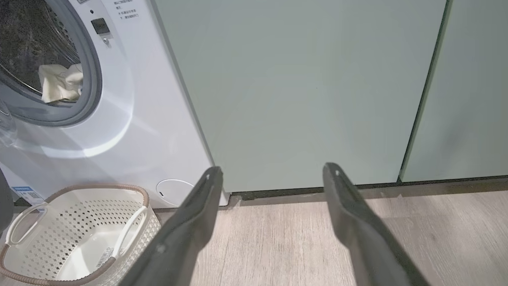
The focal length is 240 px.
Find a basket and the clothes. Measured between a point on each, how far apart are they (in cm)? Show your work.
Basket: at (99, 187), depth ≈ 59.0 cm
Clothes: at (61, 83), depth ≈ 55.1 cm
Difference in the image plane ≈ 25.8 cm
Depth difference = 59.0 − 55.1 = 3.9 cm
Distance = √(difference in the image plane² + depth difference²) = √(25.8² + 3.9²) = 26.1 cm
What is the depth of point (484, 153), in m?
0.52
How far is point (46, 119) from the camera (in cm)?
50.6
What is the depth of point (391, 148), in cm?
51.2
